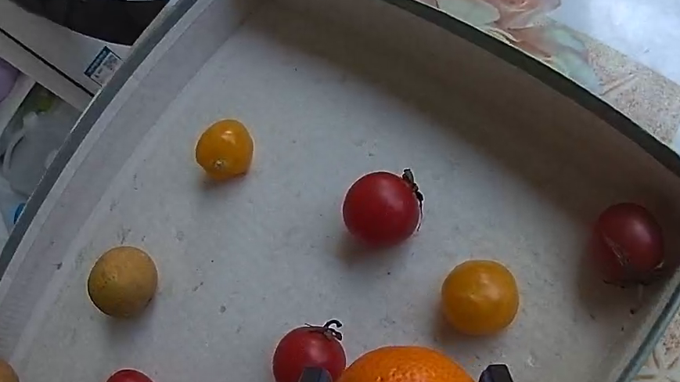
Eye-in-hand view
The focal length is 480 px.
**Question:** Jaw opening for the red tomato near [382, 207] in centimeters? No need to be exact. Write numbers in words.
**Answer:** Two centimetres

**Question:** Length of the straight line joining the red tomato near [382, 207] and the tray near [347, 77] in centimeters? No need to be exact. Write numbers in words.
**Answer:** Seven centimetres

